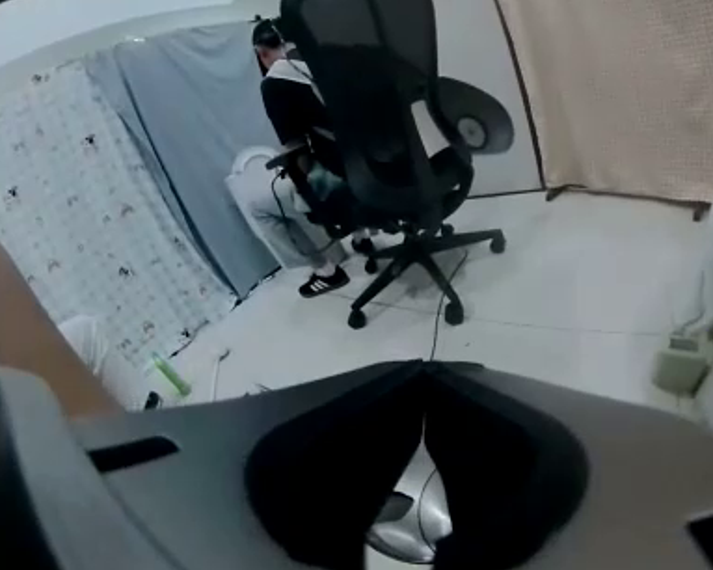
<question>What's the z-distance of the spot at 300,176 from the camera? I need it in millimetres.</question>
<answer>829 millimetres</answer>
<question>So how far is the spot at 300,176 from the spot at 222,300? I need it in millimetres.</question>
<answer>1232 millimetres</answer>
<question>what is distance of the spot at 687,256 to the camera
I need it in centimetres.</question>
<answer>47.7 centimetres</answer>
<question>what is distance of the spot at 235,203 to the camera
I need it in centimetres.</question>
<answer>173.6 centimetres</answer>
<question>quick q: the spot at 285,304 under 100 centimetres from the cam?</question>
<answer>No</answer>
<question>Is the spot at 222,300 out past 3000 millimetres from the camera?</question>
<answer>No</answer>
